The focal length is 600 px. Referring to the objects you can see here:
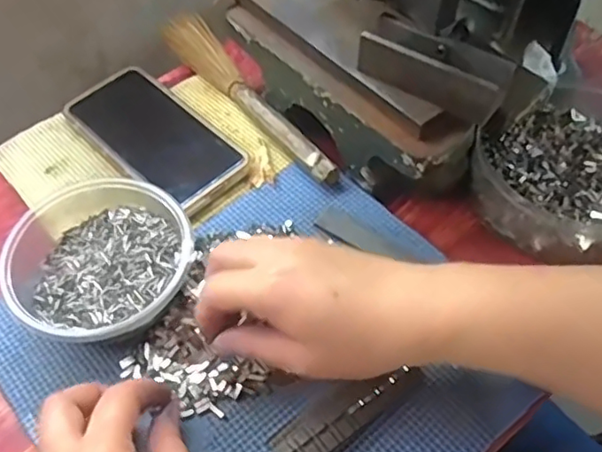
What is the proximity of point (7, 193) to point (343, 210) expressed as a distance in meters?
0.26

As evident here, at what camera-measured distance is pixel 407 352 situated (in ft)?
0.94

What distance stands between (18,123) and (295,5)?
0.38 meters

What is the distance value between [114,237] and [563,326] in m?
0.27

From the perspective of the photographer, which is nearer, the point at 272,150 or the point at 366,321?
the point at 366,321

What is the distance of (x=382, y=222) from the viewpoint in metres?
0.43

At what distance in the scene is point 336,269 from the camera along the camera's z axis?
291 millimetres

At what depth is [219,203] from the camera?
436 millimetres

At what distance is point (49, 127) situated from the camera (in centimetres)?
48.4

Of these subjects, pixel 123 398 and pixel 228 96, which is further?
pixel 228 96

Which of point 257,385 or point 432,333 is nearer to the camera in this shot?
point 432,333

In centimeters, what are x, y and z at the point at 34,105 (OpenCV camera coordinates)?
(-29.6, -13.5, 65.7)

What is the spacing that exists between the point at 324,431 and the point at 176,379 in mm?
92

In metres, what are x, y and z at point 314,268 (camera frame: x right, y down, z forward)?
(0.007, 0.021, 0.290)

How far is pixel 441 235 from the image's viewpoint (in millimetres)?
429

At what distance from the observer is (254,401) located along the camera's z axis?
34.5 cm

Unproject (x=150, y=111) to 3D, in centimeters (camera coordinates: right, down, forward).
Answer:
(-12.0, -9.2, 47.7)

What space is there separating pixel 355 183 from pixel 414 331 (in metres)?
0.18

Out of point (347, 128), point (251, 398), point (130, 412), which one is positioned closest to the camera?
point (130, 412)

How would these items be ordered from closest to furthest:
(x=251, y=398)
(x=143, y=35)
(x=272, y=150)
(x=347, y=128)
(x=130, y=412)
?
(x=130, y=412) → (x=251, y=398) → (x=347, y=128) → (x=272, y=150) → (x=143, y=35)

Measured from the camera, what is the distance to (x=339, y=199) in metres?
0.44

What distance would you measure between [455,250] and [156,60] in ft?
1.35

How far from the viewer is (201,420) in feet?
1.11
